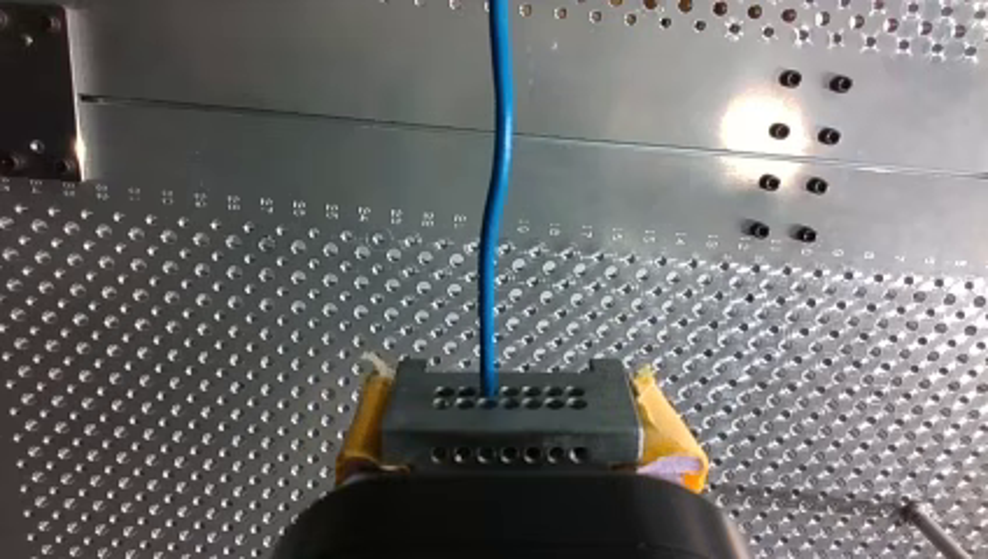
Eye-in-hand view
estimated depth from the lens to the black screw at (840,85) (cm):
40.9
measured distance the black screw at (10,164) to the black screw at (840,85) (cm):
49.2
